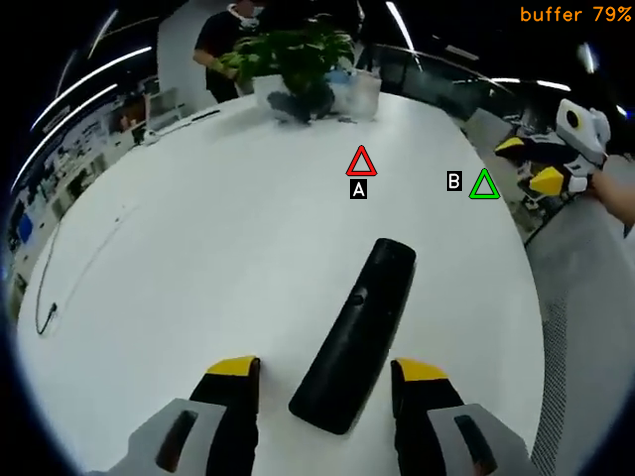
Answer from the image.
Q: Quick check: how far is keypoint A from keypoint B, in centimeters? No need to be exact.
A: about 25 cm
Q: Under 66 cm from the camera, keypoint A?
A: yes
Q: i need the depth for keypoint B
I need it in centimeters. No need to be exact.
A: about 31 cm
